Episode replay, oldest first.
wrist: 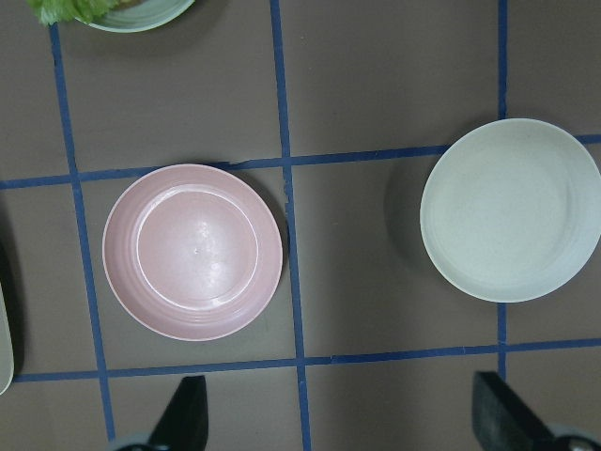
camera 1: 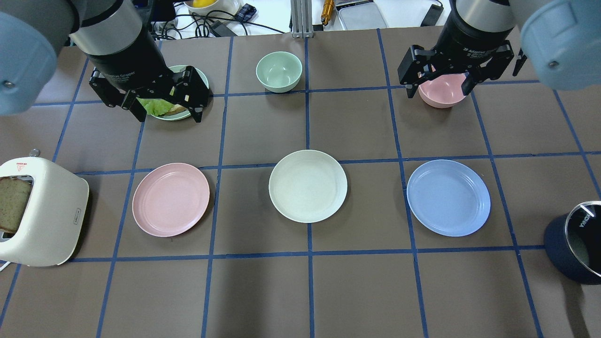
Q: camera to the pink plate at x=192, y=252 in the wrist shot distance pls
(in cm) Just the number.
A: 50.7
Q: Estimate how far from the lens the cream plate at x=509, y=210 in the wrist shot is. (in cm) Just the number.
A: 49.0
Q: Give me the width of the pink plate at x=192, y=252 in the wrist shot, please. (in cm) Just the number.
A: 20.3
